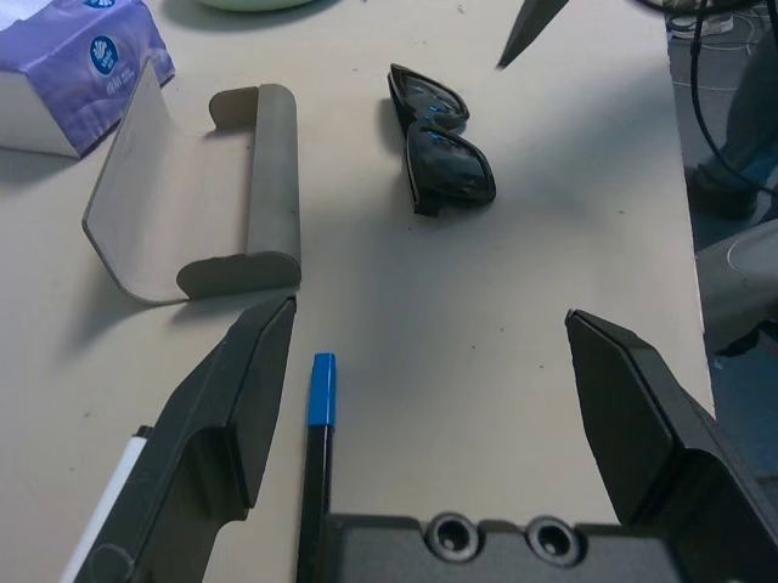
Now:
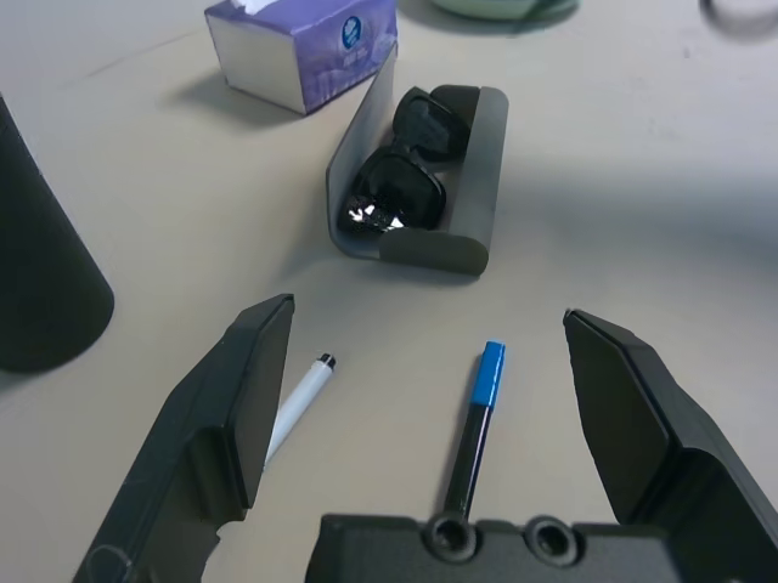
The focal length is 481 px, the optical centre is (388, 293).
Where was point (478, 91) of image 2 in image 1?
[256, 91]
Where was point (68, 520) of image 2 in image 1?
out of view
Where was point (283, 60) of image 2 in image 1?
[26, 102]
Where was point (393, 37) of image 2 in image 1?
[161, 50]
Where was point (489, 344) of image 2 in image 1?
[317, 357]
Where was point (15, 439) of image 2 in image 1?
out of view
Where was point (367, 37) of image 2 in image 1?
[128, 55]
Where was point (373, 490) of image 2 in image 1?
[224, 559]
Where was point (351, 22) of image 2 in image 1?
[100, 43]
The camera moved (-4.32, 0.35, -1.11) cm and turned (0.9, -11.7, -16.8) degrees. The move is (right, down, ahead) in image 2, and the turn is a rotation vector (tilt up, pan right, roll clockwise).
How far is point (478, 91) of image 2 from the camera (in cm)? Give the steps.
Match in image 1: (256, 91)
Lens distortion: small
With the camera's turn undone = (256, 91) rotated by (-0.9, 11.7, 16.8) degrees = (417, 89)
Parallax in x = 417 - 478 = -61 px
Pixels from centre = 417 - 388 = 29 px
Depth = (focal length · move right - pixels from centre · move ahead) / parallax = (481 · (-4.32) - 29 · (-1.11)) / (-61) = (-2077.92 - (-32.19)) / (-61) = -2045.73 / (-61) = 33.5 cm
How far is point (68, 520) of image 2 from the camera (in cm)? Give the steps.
Match in image 1: out of view, so can't triangulate
Depth ≈ 18.8 cm
